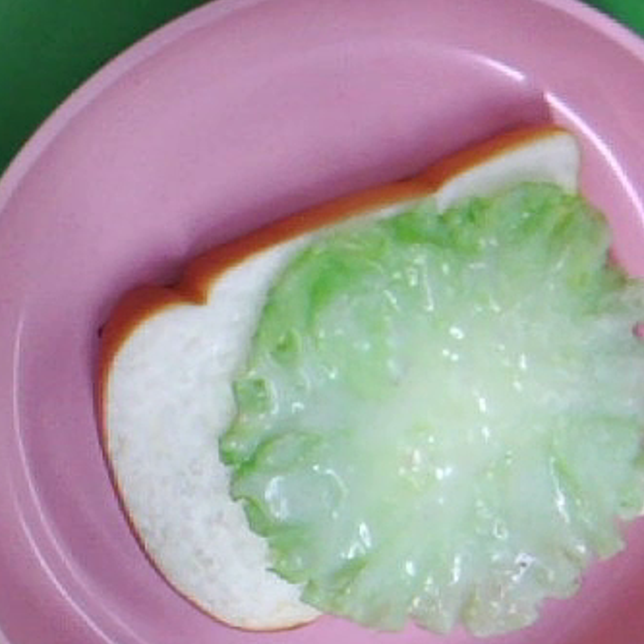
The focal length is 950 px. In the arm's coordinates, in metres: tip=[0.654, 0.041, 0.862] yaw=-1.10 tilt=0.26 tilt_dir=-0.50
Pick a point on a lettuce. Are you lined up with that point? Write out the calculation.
Lettuce: at (455, 410)
Spot straight below the gripper: (238, 347)
Offset right in the picture ≈ 0.054 m
Offset up in the picture ≈ -0.018 m
Picture right, in the arm's axes = (cos(yaw), sin(yaw)) = (cos(-1.10), sin(-1.10)) = (0.454, -0.891)
Picture up, in the arm's axes = (-sin(yaw), cos(yaw)) = (0.891, 0.454)
Move = offset right × picture right + offset up × picture up = 0.054 × (0.454, -0.891) + (-0.018) × (0.891, 0.454) = (0.008, -0.056) m
New position = tip + move = (0.654, 0.041) + (0.008, -0.056) = (0.662, -0.015) m
Length of the move = √(0.008² + (-0.056)²) = 0.057 m
Lined up (within 0.02 m)? 0.057 ≥ 0.02, so no
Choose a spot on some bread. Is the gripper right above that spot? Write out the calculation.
Bread: at (167, 449)
Spot straight below the gripper: (238, 347)
Offset right in the picture ≈ -0.016 m
Offset up in the picture ≈ -0.025 m
Picture right, in the arm's axes = (cos(yaw), sin(yaw)) = (cos(-1.10), sin(-1.10)) = (0.454, -0.891)
Picture up, in the arm's axes = (-sin(yaw), cos(yaw)) = (0.891, 0.454)
Move = offset right × picture right + offset up × picture up = -0.016 × (0.454, -0.891) + (-0.025) × (0.891, 0.454) = (-0.030, 0.003) m
New position = tip + move = (0.654, 0.041) + (-0.030, 0.003) = (0.624, 0.044) m
Length of the move = √((-0.030)² + 0.003²) = 0.030 m
Lined up (within 0.02 m)? 0.030 ≥ 0.02, so no
